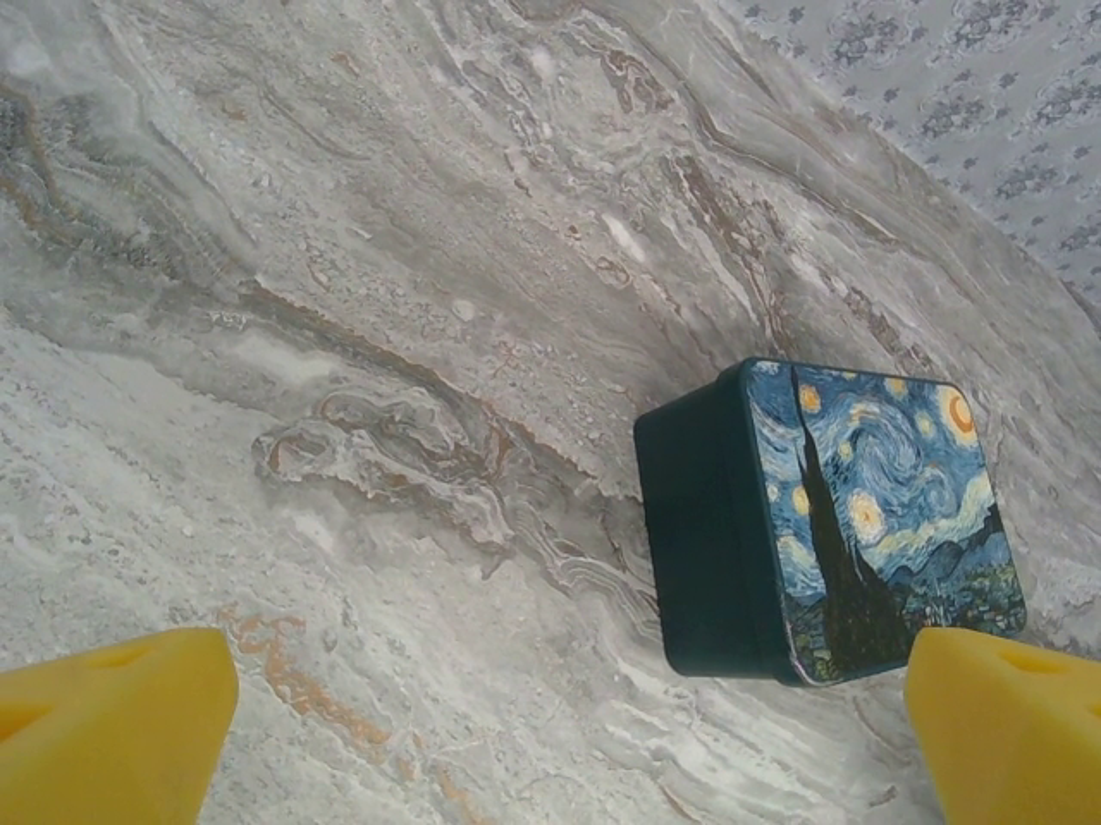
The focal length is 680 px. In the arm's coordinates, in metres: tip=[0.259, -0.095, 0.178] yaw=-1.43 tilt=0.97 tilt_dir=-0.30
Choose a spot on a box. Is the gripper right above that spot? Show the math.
Box: pixel (823, 523)
Going straight down, the gripper lands at: (303, 681)
Error right in the image: about 0.175 m
Error up in the image: about 0.061 m
Image right, in the arm's axes = (cos(yaw), sin(yaw)) = (cos(-1.43), sin(-1.43)) = (0.140, -0.990)
Image up, in the arm's axes = (-sin(yaw), cos(yaw)) = (0.990, 0.140)
Move = error right * image right + error up * image up = 0.175 * (0.140, -0.990) + 0.061 * (0.990, 0.140) = (0.085, -0.165) m
Goal = tip + move = (0.259, -0.095) + (0.085, -0.165) = (0.344, -0.260) m
Length of the move = sqrt(0.085^2 + (-0.165)^2) = 0.186 m
Lined up (within 0.02 m)? 0.186 >= 0.02, so no
